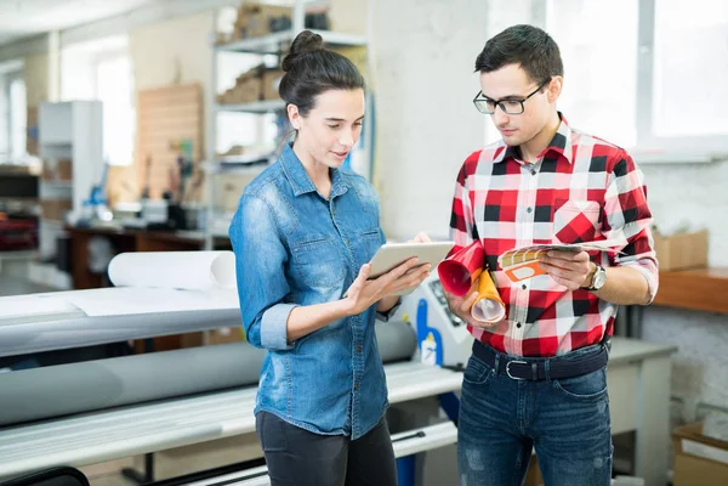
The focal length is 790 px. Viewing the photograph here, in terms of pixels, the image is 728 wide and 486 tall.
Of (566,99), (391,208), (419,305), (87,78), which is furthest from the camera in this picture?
(87,78)

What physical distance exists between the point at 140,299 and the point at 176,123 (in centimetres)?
568

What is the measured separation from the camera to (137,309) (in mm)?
2029

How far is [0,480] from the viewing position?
5.22 feet

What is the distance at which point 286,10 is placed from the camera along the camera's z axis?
5016 mm

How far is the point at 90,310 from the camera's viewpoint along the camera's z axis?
1.97 metres

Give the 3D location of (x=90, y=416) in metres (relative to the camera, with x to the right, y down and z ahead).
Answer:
(-0.67, 0.42, 1.94)

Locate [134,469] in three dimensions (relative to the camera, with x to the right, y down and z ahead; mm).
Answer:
(-981, 966, 3383)

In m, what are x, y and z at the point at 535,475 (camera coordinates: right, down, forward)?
(0.59, 0.80, 2.73)

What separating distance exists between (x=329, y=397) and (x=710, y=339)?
87.2 inches

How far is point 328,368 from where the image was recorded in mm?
1439

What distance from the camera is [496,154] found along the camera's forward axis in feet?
5.32

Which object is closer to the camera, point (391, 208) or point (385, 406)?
point (385, 406)

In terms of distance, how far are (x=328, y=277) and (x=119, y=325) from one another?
32.0 inches

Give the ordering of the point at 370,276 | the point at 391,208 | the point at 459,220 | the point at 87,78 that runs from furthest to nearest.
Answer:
the point at 87,78, the point at 391,208, the point at 459,220, the point at 370,276

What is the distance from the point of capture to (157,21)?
8.04 metres

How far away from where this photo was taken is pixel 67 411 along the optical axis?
74.9 inches

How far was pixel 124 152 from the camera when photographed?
29.9 feet

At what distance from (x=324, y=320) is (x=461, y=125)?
2887 millimetres

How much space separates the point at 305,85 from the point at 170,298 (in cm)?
93

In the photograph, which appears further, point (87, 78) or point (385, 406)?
point (87, 78)

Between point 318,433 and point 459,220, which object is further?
point 459,220

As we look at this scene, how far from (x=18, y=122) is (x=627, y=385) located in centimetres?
1105
